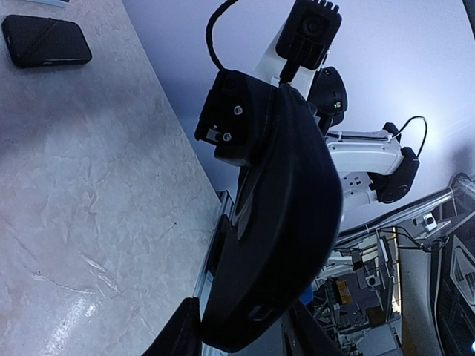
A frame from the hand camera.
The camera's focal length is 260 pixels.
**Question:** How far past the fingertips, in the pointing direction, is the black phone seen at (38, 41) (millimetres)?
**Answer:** around 212 mm

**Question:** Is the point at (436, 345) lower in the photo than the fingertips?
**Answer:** yes

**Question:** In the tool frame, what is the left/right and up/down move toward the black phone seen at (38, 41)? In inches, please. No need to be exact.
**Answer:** 10 in to the left, 5 in up

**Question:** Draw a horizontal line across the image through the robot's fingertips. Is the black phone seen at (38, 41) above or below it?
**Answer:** above

